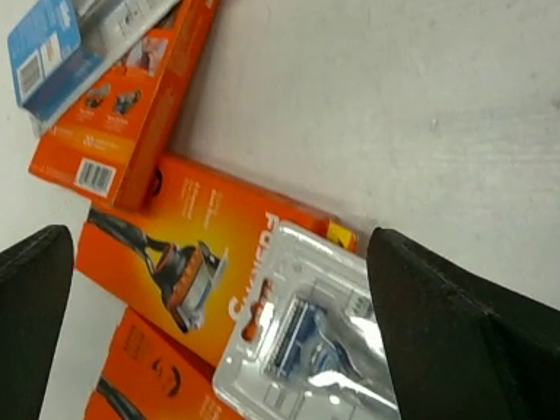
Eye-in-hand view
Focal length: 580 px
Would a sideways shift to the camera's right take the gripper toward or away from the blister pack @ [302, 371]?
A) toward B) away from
A) toward
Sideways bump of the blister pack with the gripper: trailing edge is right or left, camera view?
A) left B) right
A) left
